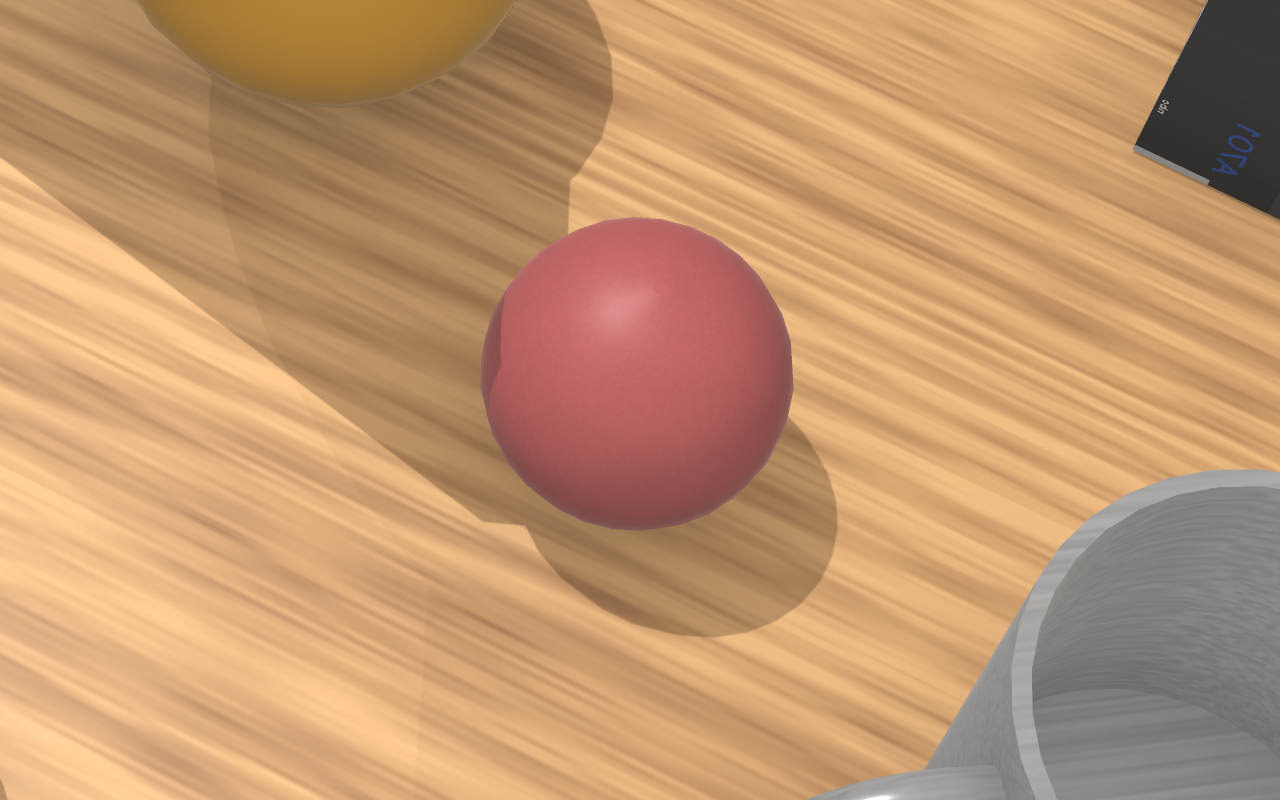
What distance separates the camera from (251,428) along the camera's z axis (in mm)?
472

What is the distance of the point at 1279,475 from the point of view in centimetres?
40.6

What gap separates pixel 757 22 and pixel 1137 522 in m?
0.171

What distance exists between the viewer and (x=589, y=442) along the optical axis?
435 millimetres

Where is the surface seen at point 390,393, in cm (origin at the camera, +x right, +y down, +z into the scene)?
(-4.5, -0.1, 47.9)

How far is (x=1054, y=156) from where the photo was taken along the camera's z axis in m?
0.530

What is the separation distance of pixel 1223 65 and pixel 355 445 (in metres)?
0.178

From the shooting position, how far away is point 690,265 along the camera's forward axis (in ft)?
1.441

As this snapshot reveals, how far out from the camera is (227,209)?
1.623ft

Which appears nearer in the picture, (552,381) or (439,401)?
(552,381)

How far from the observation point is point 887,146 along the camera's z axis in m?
0.525

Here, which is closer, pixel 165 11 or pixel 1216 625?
pixel 1216 625

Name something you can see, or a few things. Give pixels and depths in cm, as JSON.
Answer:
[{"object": "ball", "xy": [637, 374], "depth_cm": 43.1}]

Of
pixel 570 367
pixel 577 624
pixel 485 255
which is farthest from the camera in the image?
pixel 485 255

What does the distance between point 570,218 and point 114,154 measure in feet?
0.281

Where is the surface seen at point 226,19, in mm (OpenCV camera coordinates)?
(-72, -66, 464)

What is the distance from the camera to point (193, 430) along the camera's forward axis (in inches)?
18.49

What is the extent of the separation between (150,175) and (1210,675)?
21.2 cm
